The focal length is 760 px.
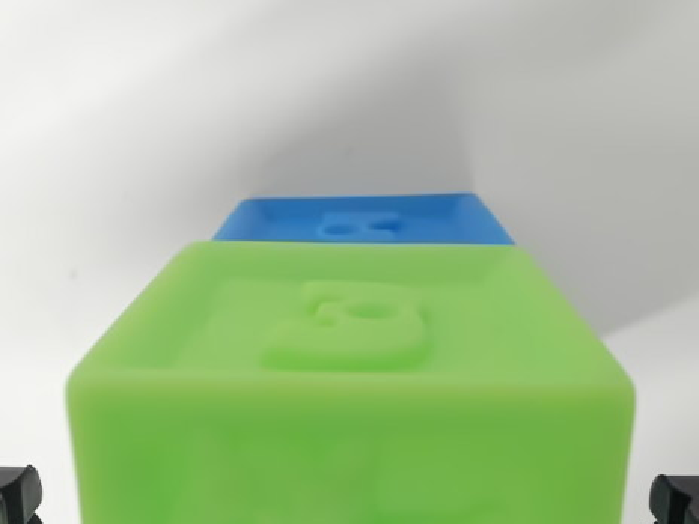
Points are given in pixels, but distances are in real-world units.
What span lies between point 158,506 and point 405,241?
76 mm

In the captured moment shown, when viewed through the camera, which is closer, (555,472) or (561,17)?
(555,472)

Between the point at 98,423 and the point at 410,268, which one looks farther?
the point at 410,268

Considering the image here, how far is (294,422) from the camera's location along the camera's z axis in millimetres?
73

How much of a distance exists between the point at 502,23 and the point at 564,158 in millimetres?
32

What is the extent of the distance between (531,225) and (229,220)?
0.219ft

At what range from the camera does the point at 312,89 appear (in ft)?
0.539

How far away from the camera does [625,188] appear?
168 mm

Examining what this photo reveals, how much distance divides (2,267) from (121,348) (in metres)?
0.113

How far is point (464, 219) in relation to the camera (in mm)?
156

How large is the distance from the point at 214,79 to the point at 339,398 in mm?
109

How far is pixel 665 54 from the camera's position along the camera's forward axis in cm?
16.0

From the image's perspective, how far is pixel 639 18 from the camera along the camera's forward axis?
0.520ft

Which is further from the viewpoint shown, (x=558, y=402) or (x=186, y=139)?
(x=186, y=139)

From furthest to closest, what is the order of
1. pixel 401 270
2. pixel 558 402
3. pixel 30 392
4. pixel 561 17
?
pixel 30 392, pixel 561 17, pixel 401 270, pixel 558 402

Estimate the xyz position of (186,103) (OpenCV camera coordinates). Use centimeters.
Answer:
(-3.5, -3.4, 16.6)

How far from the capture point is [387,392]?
0.240 feet

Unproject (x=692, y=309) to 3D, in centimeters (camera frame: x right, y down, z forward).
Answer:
(7.9, 1.1, 17.6)

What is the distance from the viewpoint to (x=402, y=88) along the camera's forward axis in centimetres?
16.4

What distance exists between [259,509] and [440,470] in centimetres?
1.8

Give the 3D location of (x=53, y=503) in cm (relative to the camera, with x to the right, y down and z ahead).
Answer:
(-7.5, 6.1, 19.4)

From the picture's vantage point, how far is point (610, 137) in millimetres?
165

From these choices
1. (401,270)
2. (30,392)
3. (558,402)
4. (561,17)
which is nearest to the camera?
(558,402)
